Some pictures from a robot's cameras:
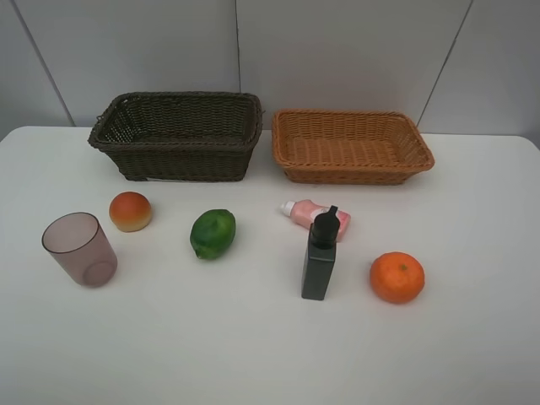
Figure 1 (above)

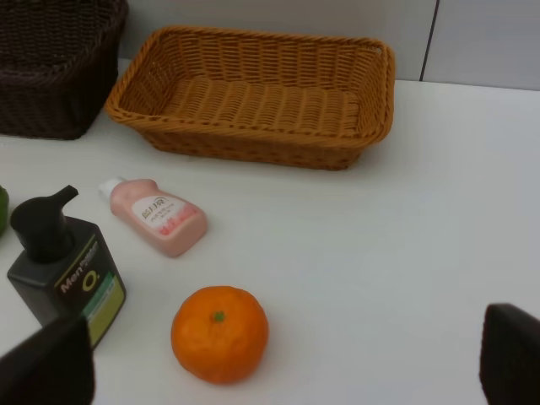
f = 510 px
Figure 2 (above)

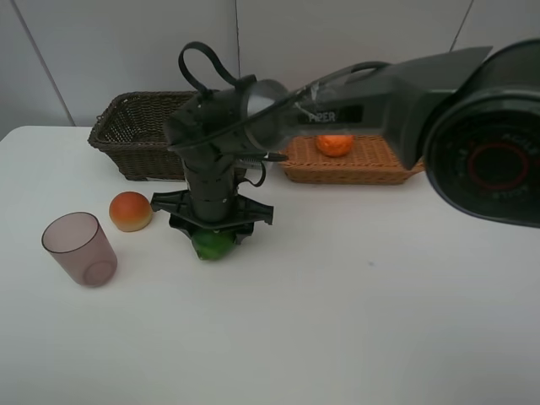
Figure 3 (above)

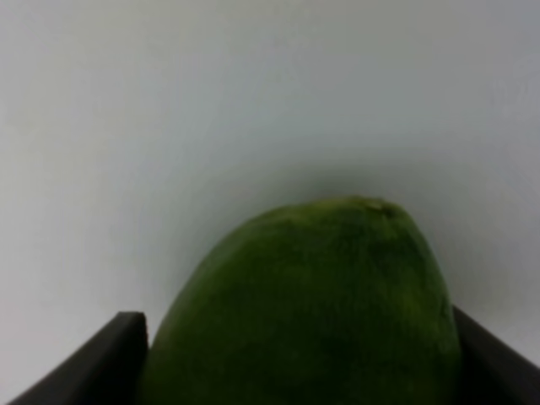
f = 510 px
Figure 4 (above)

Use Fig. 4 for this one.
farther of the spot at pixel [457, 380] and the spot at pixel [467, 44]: The spot at pixel [467, 44].
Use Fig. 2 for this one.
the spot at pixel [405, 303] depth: 42.6 cm.
